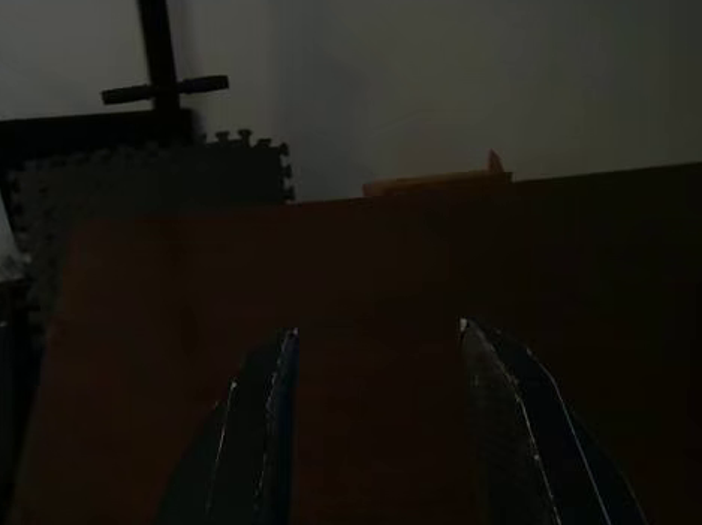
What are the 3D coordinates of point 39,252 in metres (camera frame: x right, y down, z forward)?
(-0.578, -0.019, 1.106)

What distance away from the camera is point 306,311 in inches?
15.82

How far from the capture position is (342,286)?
1.399ft

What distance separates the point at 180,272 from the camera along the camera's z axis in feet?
1.438

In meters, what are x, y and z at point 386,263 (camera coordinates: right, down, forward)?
(0.027, 0.001, 0.451)

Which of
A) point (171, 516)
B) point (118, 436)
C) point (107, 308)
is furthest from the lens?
point (107, 308)

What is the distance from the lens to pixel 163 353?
1.208 feet

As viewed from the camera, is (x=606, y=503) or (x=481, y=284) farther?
(x=481, y=284)

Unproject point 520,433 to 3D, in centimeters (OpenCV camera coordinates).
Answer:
(2.3, 2.3, 8.3)

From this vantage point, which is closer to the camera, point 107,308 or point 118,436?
point 118,436

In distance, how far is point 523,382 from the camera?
0.088 m

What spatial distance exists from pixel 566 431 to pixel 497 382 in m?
0.015

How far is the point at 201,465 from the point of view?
0.075 m

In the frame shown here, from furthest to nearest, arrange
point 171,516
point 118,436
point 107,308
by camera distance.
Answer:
point 107,308 → point 118,436 → point 171,516

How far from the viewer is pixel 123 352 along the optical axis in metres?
0.369

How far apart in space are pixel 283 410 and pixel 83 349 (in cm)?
32.7

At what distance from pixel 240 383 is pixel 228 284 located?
34.5 centimetres

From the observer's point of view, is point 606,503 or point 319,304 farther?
point 319,304

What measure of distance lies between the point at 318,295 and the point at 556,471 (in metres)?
0.346

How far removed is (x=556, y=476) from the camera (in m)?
0.074

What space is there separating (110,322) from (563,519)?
370mm

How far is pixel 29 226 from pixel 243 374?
1171 mm

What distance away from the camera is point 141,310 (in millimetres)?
402
